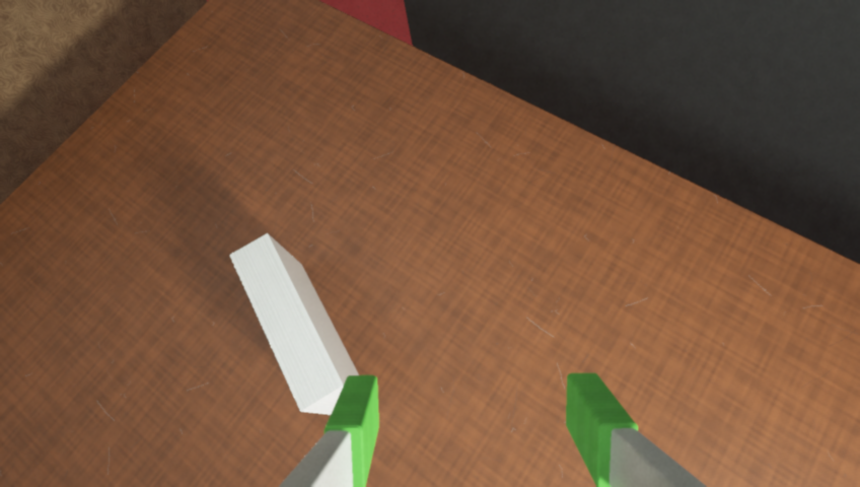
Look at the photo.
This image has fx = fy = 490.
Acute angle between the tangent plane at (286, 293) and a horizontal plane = 0 deg
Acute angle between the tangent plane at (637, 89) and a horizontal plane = 90 deg
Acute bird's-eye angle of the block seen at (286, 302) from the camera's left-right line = 59 deg
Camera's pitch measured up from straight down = 22 deg
